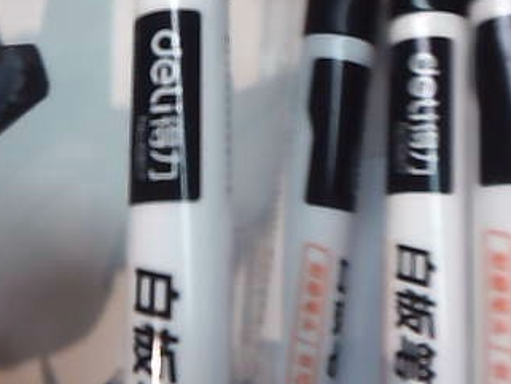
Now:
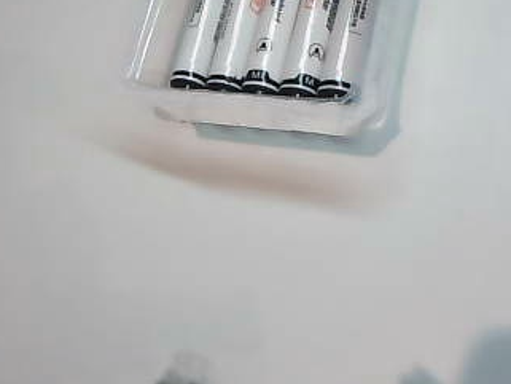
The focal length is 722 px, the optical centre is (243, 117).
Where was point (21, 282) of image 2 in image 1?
out of view
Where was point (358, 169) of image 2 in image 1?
out of view
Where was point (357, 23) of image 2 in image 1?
out of view
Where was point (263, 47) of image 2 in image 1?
out of view
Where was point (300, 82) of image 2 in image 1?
out of view
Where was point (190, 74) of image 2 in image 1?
out of view
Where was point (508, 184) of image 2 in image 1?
out of view
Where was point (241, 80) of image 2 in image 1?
out of view
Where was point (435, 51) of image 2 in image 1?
out of view
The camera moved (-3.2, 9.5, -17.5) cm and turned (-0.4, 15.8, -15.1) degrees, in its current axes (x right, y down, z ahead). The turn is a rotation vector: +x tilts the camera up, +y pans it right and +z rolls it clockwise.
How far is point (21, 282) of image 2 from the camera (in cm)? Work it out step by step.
Same point in image 1: out of view, so can't triangulate
Depth ≈ 29.7 cm
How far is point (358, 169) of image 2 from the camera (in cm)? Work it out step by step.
Same point in image 1: out of view, so can't triangulate
Depth ≈ 26.5 cm
